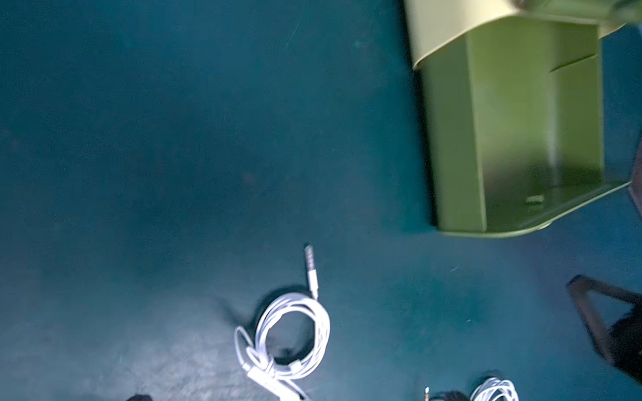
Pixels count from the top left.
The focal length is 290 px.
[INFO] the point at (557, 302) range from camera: 358 mm.
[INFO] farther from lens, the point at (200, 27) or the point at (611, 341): The point at (611, 341).
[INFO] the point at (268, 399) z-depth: 176 mm.
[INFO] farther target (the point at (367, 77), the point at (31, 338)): The point at (367, 77).
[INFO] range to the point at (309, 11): 203 mm.
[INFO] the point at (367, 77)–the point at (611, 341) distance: 307 mm.
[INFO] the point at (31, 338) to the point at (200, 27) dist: 170 mm.
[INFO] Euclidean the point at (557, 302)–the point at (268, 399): 362 mm.
